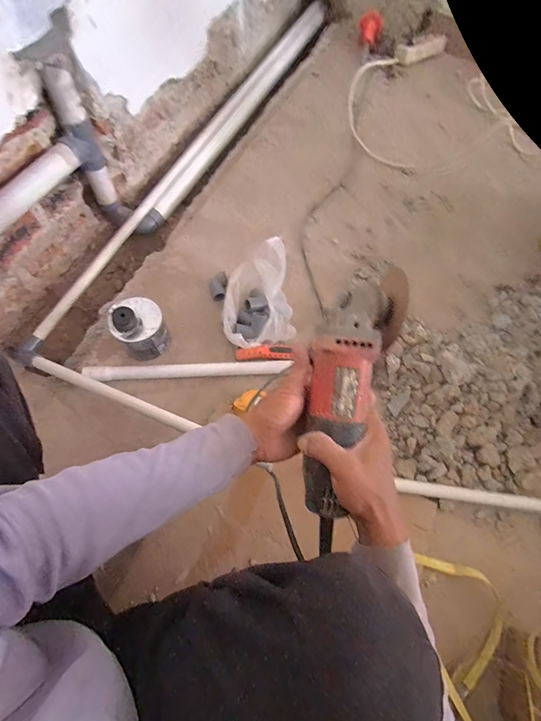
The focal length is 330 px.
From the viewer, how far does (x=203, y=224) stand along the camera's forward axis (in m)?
0.85

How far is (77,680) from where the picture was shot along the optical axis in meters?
0.23

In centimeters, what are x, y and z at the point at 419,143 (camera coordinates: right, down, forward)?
(47.4, -68.9, 106.1)

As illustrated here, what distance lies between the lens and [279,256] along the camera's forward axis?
0.67 m

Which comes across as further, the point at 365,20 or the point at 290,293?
the point at 365,20

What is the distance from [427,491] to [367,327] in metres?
0.41

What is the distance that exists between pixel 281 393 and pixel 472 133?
1205 mm

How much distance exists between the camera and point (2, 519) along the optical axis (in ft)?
0.83

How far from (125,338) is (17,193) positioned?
14.21 inches

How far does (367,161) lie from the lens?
0.98 m

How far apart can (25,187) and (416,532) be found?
0.98m

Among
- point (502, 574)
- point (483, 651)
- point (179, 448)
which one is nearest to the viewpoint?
point (179, 448)

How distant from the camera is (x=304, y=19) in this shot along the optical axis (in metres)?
1.32

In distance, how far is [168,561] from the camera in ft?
1.82

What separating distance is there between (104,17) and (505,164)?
109.3cm

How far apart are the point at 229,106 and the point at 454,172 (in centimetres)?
73.7

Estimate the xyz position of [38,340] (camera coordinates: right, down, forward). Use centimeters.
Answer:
(-47.4, -4.1, 68.3)

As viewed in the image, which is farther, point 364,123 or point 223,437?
point 364,123

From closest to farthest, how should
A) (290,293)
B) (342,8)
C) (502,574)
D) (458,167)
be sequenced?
(502,574) → (290,293) → (458,167) → (342,8)

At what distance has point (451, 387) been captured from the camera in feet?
2.10

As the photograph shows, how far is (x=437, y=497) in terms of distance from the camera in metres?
0.60

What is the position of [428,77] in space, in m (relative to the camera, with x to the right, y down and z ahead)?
(0.555, -0.995, 1.173)
